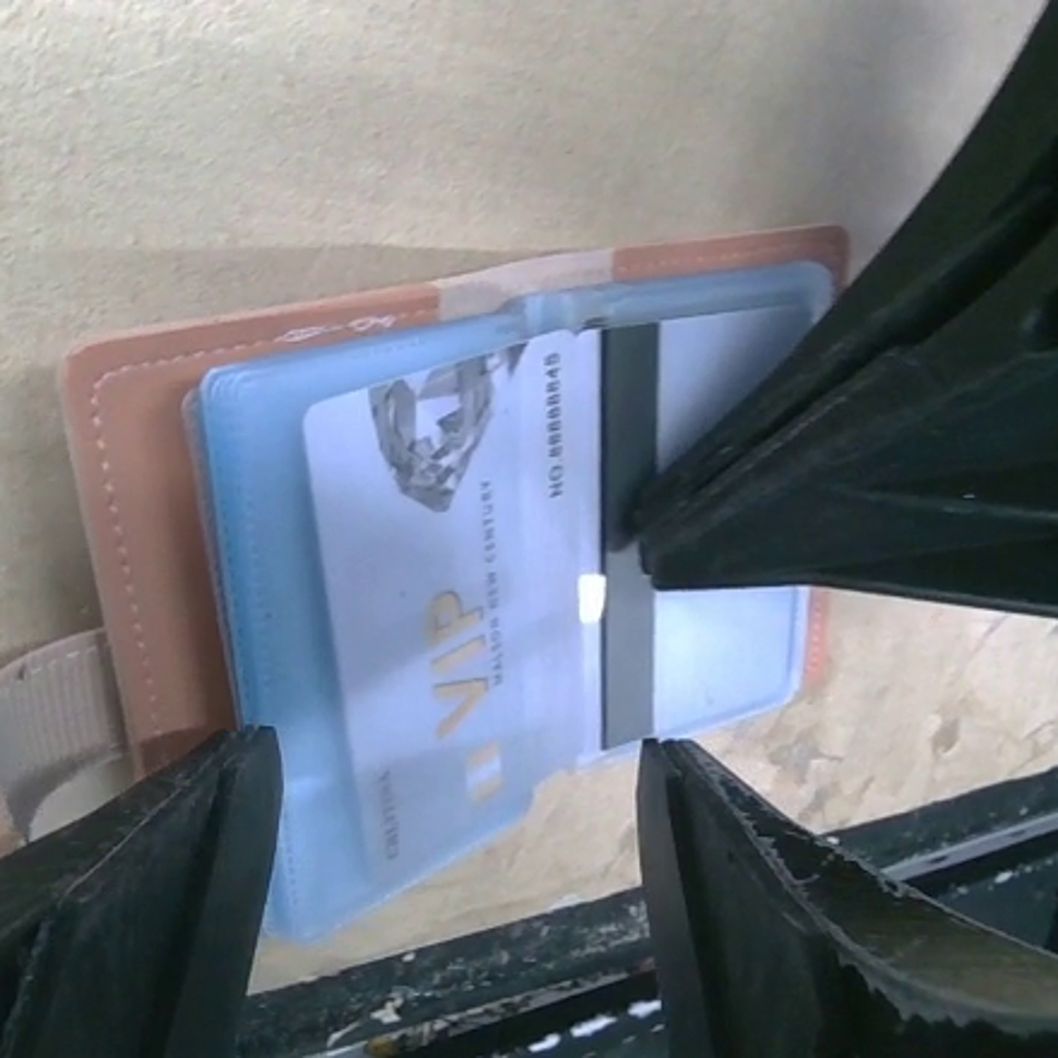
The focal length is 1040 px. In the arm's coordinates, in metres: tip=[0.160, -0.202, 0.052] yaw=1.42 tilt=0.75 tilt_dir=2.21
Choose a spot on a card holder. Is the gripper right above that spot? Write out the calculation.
Card holder: pixel (371, 835)
Where the gripper would land: (381, 693)
Offset right in the picture ≈ -0.002 m
Offset up in the picture ≈ -0.027 m
Picture right, in the arm's axes = (cos(yaw), sin(yaw)) = (cos(1.42), sin(1.42)) = (0.150, 0.989)
Picture up, in the arm's axes = (-sin(yaw), cos(yaw)) = (-0.989, 0.150)
Move = offset right * picture right + offset up * picture up = -0.002 * (0.150, 0.989) + (-0.027) * (-0.989, 0.150) = (0.026, -0.006) m
Target = tip + move = (0.160, -0.202) + (0.026, -0.006) = (0.186, -0.208) m
Distance to move = sqrt(0.026^2 + (-0.006)^2) = 0.027 m
Lined up (within 0.02 m)? 0.027 >= 0.02, so no
